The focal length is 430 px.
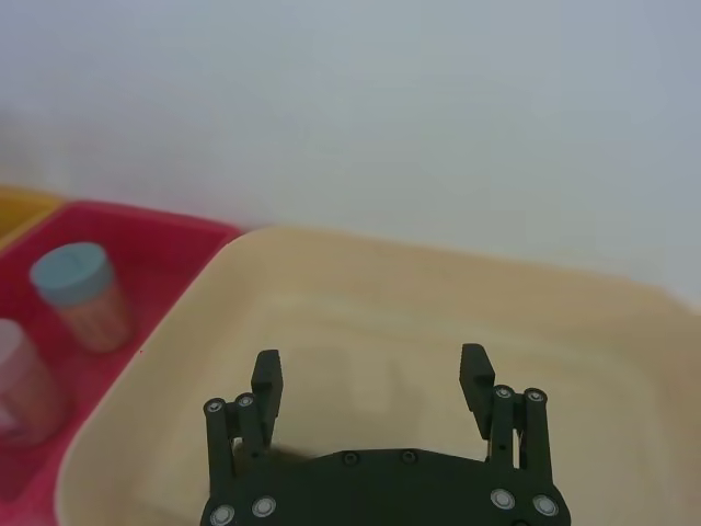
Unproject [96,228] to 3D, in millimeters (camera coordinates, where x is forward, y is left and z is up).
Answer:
(411, 243, 32)

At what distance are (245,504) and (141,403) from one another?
0.200 meters

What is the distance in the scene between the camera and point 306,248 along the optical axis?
374 mm

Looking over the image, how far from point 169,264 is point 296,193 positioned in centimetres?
15.4

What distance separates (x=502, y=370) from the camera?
351 mm

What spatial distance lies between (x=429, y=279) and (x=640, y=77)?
19.7 cm

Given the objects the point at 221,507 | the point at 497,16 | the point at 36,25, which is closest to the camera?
the point at 221,507

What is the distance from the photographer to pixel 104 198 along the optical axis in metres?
0.415

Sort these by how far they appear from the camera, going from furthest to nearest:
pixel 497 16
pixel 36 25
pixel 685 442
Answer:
pixel 36 25 → pixel 685 442 → pixel 497 16

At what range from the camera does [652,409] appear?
1.048 ft

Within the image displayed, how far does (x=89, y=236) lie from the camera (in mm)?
418

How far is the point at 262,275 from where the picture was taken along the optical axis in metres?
0.381

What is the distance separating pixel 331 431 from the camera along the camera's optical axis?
0.311 metres

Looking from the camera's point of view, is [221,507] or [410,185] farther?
[410,185]

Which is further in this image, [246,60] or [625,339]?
[625,339]

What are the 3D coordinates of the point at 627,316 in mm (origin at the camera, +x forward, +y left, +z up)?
(333, -215, -42)

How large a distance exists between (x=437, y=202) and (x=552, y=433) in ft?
0.623

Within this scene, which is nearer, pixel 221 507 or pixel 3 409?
pixel 221 507

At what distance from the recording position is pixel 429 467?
0.107 metres

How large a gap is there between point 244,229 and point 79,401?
0.188 metres

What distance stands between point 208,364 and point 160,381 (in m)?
0.055

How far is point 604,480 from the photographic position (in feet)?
0.943

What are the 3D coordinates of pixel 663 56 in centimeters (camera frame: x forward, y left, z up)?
(24.2, -17.6, 11.6)
